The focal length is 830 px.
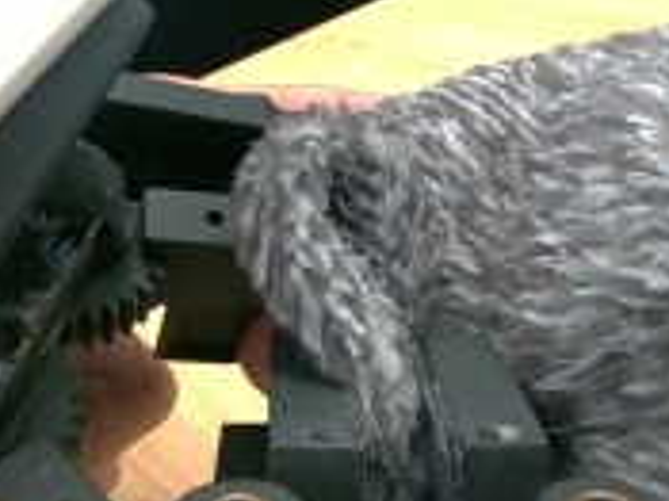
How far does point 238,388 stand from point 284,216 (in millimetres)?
191

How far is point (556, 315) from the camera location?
9.0cm

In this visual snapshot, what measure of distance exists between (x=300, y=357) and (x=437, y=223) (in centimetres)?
2.3

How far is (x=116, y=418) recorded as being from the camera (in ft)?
0.529

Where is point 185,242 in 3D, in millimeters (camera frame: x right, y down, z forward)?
(-22, -1, 124)

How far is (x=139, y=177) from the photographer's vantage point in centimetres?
13.6

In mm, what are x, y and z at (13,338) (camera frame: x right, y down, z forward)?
(-40, 11, 102)

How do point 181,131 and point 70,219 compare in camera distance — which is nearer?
point 70,219

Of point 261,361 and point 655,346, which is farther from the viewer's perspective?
point 261,361

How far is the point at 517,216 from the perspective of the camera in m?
0.099

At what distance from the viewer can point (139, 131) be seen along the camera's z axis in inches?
5.14

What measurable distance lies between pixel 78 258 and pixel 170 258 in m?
0.019

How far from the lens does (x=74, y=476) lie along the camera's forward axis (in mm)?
102

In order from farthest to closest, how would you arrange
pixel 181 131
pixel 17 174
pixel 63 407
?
pixel 181 131
pixel 63 407
pixel 17 174

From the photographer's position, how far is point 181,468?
248 millimetres

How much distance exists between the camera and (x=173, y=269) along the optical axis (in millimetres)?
129

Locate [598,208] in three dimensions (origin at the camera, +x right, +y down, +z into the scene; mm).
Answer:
(29, -4, 95)

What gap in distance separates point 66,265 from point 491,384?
58mm

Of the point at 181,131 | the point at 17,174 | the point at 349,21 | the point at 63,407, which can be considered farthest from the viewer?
the point at 349,21

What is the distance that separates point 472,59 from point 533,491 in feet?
1.382

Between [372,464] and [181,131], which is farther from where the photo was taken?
[181,131]

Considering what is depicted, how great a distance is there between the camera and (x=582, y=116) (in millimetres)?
104
